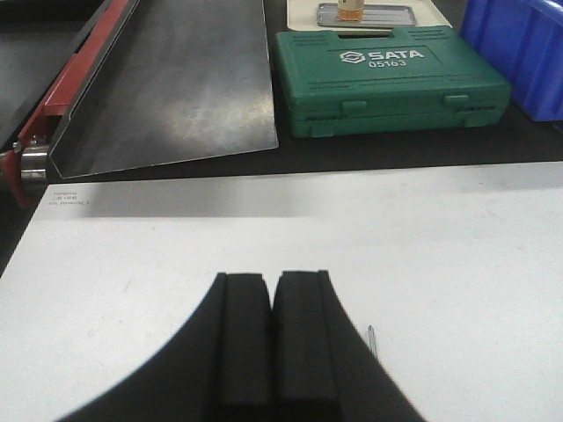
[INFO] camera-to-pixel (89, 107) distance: 0.709 metres
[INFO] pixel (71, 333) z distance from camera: 0.469 metres
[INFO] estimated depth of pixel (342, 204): 0.621 metres
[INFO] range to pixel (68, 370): 0.438 metres
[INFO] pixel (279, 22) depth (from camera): 1.066 metres
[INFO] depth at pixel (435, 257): 0.547 metres
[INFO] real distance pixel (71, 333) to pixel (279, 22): 0.855 metres
